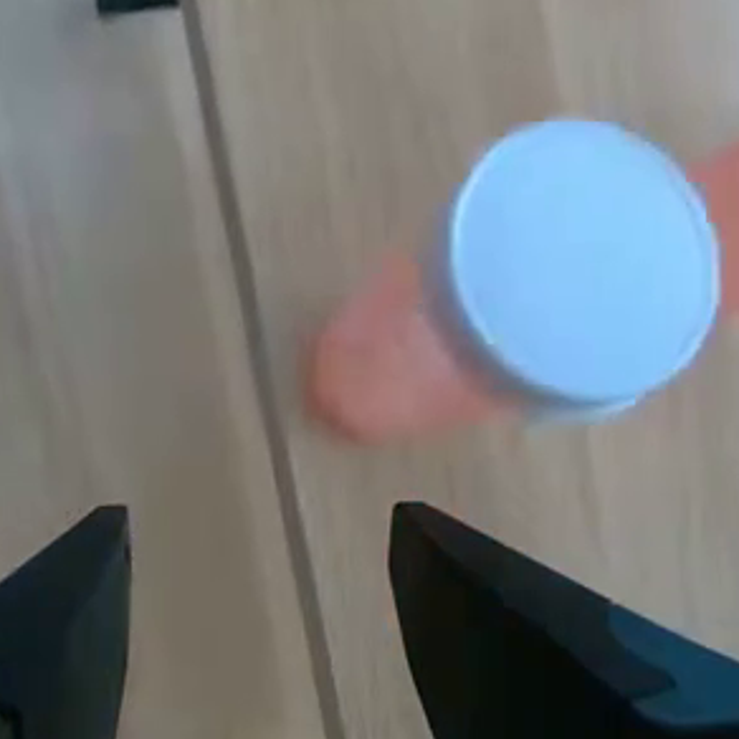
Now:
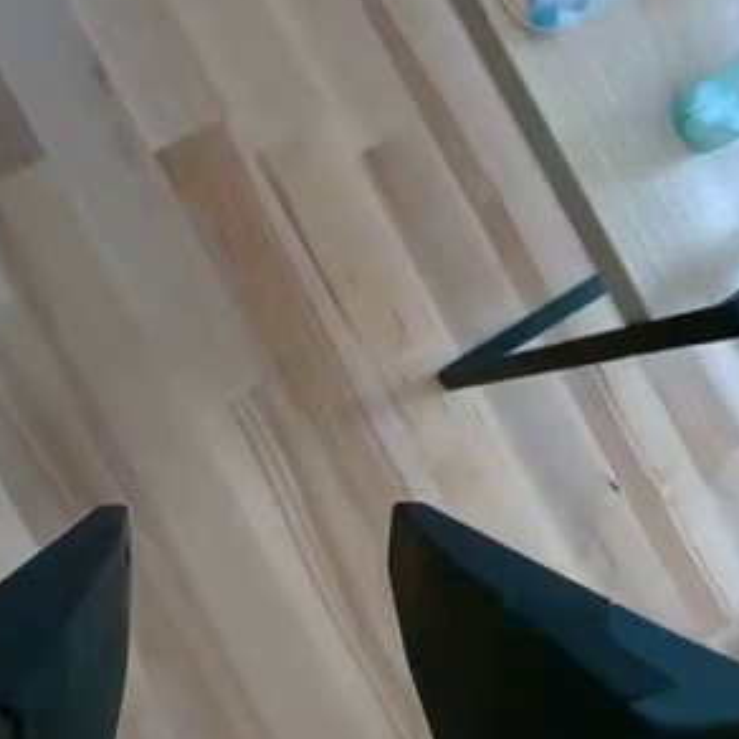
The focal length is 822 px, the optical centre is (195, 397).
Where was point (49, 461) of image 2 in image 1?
out of view
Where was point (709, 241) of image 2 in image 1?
out of view
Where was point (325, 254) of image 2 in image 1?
out of view
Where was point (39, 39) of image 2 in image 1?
out of view
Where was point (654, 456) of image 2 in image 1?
out of view
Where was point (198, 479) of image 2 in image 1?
out of view
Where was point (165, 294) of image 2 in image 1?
out of view
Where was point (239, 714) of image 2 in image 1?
out of view
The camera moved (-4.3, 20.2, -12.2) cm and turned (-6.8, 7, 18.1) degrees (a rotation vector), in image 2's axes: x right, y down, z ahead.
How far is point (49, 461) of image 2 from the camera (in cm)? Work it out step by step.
In image 1: out of view, so can't triangulate
Estimated depth ≈ 36.1 cm
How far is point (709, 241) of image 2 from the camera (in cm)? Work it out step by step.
In image 1: out of view, so can't triangulate
Estimated depth ≈ 26.5 cm
